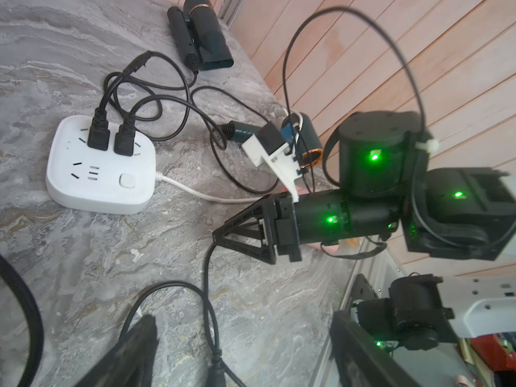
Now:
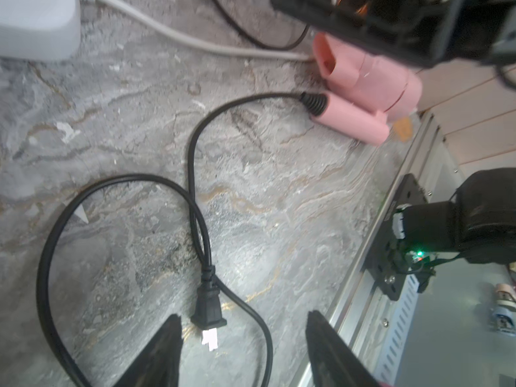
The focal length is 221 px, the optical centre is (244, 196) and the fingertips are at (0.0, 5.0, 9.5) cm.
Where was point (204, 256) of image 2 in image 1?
[213, 342]
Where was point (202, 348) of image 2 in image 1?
out of view
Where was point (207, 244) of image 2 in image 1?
[217, 333]
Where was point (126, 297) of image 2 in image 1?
[160, 375]
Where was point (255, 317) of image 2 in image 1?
out of view
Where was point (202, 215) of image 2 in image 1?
[213, 310]
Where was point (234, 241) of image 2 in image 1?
[233, 331]
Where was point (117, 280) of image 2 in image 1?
[155, 361]
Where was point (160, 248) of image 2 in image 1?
[183, 336]
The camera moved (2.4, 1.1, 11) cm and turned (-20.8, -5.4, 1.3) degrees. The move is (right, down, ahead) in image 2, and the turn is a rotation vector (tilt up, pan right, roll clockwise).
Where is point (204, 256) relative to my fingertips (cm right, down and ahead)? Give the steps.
Same point in image 1: (213, 342)
Lens distortion: small
Without the rotation = (213, 342) rotated by (20.8, 5.4, -1.3) degrees = (239, 245)
Shift in x = 239 - 204 = 35 px
Pixels from centre = 239 - 244 = -5 px
Depth = (focal length × move right - pixels from centre × move ahead) / shift = (221 × 2.4 - (-5) × 11) / 35 = (530.4 - (-55)) / 35 = 585.4 / 35 = 16.7 cm
Right of the camera ≈ -3.1 cm
Down from the camera ≈ 4.2 cm
From the fingertips = (right, down, depth) - fingertips = (-3.1, 4.2, 16.7) - (0.0, 5.0, 9.5) = (-3.1, -0.8, 7.2) cm
Between the fingers? no
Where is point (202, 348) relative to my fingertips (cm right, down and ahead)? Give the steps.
Same point in image 1: out of view, so can't triangulate
Depth ≈ 16.5 cm
Right of the camera ≈ -3.2 cm
Down from the camera ≈ 10.6 cm
From the fingertips = (right, down, depth) - fingertips = (-3.2, 10.6, 16.5) - (0.0, 5.0, 9.5) = (-3.2, 5.6, 7.0) cm
Between the fingers? no
